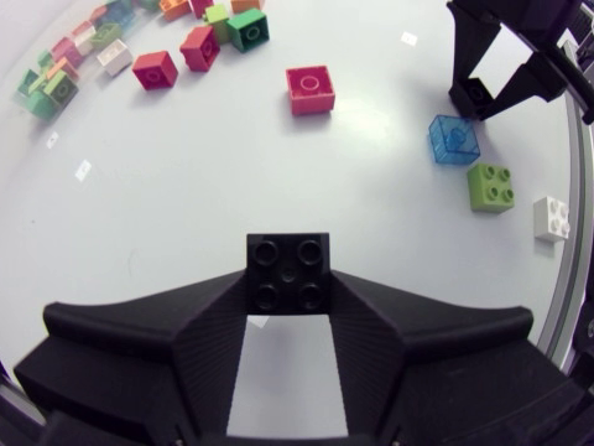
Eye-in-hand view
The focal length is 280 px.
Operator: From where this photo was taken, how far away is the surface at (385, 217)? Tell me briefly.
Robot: About 18.2 centimeters.
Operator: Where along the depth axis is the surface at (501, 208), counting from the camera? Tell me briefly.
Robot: 16.8 centimeters, roughly.
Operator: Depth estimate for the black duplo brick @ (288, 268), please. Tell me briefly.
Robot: Somewhere near 10.6 centimeters.
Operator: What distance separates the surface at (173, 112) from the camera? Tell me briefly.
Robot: The depth is 20.7 centimeters.
